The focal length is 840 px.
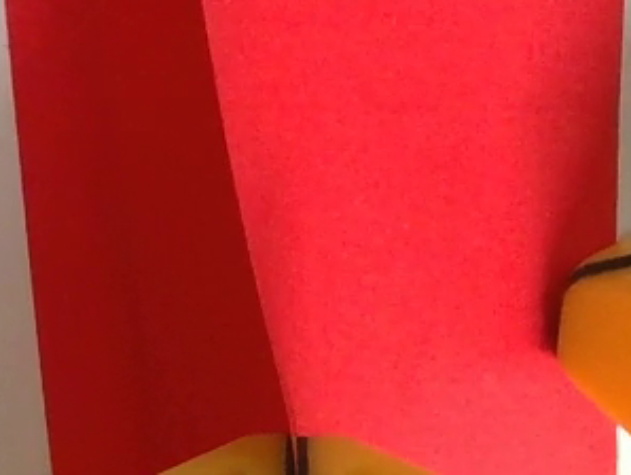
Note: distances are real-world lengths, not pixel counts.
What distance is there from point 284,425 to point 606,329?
0.168 ft

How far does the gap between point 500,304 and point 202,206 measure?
0.177 feet

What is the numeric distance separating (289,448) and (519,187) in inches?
2.43

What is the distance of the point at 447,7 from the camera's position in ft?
0.385

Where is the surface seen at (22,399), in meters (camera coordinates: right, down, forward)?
(-0.032, 0.018, 0.092)

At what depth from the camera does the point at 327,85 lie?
108 mm

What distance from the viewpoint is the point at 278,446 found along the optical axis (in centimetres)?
8.8

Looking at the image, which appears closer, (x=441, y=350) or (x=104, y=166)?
(x=104, y=166)

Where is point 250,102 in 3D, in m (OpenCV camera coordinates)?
(-0.008, -0.017, 0.102)

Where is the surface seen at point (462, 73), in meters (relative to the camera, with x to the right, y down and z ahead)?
(0.021, -0.024, 0.121)

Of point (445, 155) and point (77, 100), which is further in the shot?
point (445, 155)

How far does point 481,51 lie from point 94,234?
0.206 feet

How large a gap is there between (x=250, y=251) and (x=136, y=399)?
0.022m

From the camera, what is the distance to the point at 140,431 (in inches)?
3.91

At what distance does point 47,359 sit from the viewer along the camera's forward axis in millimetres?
93

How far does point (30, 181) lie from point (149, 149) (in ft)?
0.045

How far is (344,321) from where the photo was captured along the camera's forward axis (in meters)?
0.115

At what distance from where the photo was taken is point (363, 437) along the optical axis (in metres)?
0.120

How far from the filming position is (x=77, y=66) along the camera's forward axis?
0.089m

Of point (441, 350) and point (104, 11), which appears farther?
point (441, 350)

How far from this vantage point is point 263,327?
0.347 feet
